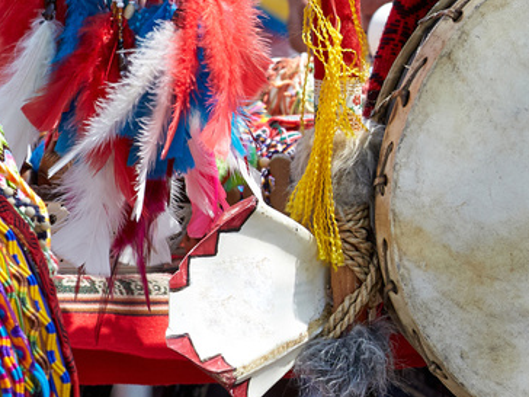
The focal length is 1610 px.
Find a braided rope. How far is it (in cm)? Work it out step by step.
Location: (358, 265)
Edges: (343, 333), (364, 204)
Apparent size = √((364 − 343)² + (333 − 204)²) = 131 px
True size ≈ 9.7 cm
Distance from the camera = focal length × true size ÷ apparent size = 1610 × 9.7 ÷ 131 = 119.2 cm
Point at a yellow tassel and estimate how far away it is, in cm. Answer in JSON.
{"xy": [327, 114], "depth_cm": 119.6}
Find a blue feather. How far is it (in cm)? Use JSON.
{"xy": [77, 18], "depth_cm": 135.8}
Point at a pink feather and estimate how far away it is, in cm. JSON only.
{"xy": [231, 42], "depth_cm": 134.5}
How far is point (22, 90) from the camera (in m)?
1.351
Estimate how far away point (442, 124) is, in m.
1.146
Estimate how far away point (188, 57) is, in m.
1.331
